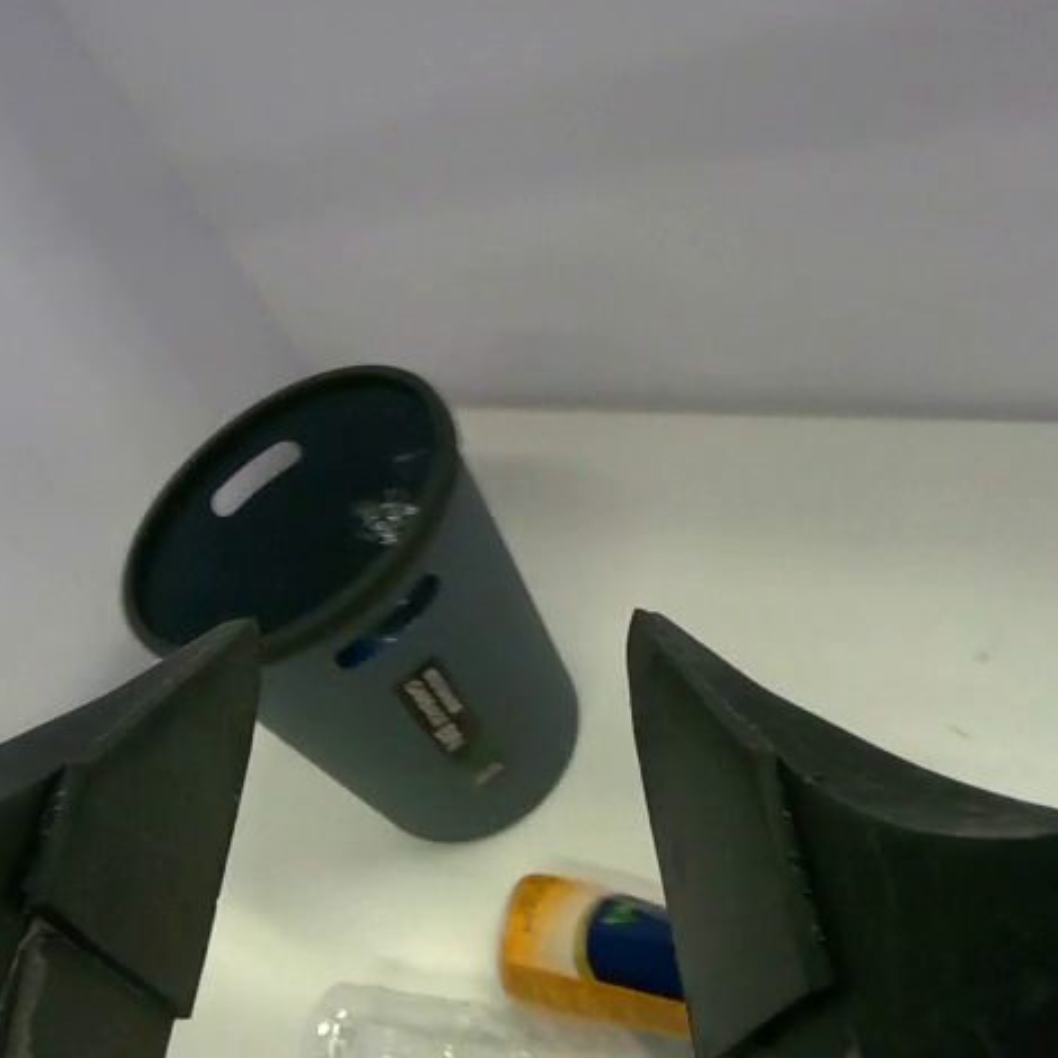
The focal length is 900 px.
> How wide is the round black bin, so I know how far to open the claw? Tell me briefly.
Edge to edge, the round black bin spans 16.2 centimetres.
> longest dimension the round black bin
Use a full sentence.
End to end, the round black bin spans about 28.3 centimetres.
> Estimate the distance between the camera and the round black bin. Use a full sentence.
The range from the camera to the round black bin is 55.7 centimetres.
